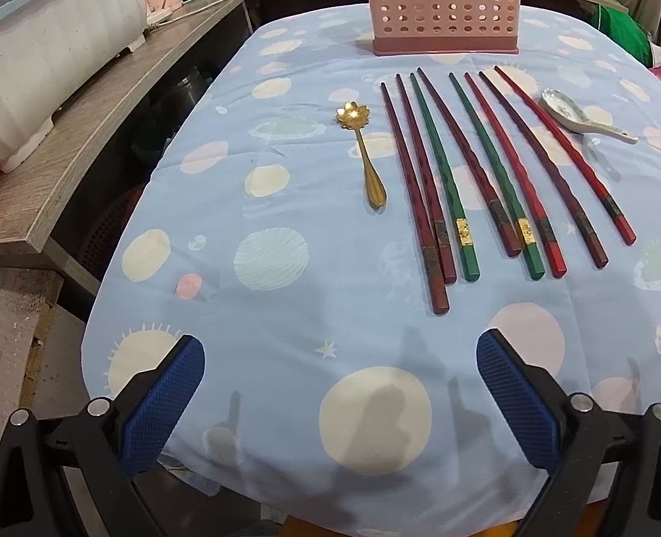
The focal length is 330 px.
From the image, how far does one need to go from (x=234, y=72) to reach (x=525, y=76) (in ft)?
1.19

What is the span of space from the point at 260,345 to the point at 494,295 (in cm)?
12.9

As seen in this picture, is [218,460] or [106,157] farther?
[106,157]

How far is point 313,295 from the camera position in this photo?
0.609 ft

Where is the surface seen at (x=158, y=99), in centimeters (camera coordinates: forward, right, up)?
(55.5, -35.8, 33.7)

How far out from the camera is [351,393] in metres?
0.15

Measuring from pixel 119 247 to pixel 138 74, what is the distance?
0.23 m

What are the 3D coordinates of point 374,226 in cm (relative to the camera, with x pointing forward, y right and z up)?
(20.3, 2.7, 2.6)

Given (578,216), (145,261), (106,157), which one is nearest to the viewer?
(578,216)

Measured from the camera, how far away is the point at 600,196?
0.583 ft

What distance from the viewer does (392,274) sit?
0.18 meters

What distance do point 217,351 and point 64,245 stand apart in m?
0.54

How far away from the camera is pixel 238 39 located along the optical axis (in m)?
0.67

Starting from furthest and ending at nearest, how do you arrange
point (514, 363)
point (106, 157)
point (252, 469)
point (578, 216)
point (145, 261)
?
point (106, 157)
point (145, 261)
point (578, 216)
point (252, 469)
point (514, 363)

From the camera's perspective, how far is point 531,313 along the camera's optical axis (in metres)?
0.15

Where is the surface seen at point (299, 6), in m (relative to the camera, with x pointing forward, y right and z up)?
(0.704, -0.090, 0.710)

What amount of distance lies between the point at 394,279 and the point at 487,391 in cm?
7.9

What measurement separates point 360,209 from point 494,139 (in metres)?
0.13

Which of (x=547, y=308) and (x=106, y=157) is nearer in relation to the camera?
(x=547, y=308)

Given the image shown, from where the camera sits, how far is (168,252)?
22.3 centimetres

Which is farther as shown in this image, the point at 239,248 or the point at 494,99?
the point at 494,99

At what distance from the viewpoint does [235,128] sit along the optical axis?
0.963ft

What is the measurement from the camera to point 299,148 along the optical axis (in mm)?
257
